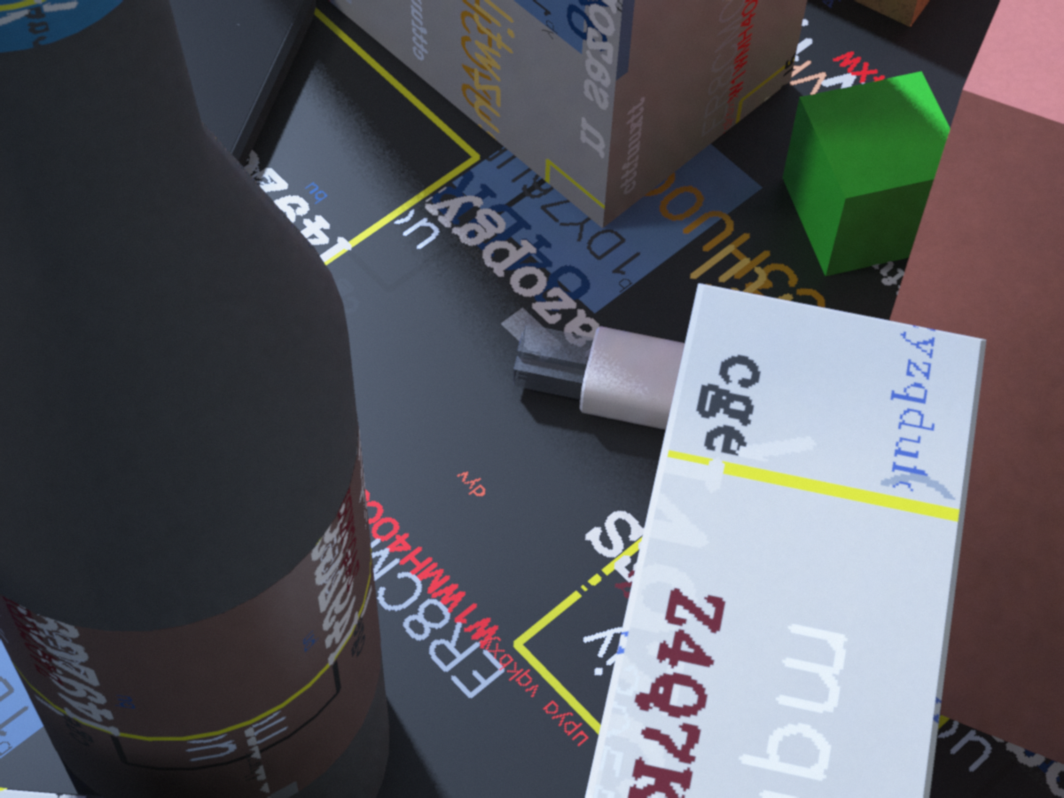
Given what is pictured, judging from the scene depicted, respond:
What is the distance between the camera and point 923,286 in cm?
28.2

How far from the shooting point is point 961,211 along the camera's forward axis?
26.6 centimetres

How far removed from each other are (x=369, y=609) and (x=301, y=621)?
3.4 cm

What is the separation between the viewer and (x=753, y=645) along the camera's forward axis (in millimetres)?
227

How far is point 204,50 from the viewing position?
0.460 metres

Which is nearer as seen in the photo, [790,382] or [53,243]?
[53,243]

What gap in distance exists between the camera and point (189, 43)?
0.461 m

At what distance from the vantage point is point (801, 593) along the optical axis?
231mm

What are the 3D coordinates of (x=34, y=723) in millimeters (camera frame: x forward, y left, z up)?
(381, 96, -62)

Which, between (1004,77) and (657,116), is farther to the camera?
(657,116)

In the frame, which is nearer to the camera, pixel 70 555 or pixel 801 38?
pixel 70 555

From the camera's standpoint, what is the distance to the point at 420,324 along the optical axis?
0.431 meters

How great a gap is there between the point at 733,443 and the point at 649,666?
31 millimetres

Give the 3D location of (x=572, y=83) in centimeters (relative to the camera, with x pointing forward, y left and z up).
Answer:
(41.5, -0.8, 6.6)

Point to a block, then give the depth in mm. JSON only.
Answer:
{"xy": [864, 168], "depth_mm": 420}

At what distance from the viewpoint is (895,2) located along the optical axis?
0.475 meters

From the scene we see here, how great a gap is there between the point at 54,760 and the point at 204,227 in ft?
0.595
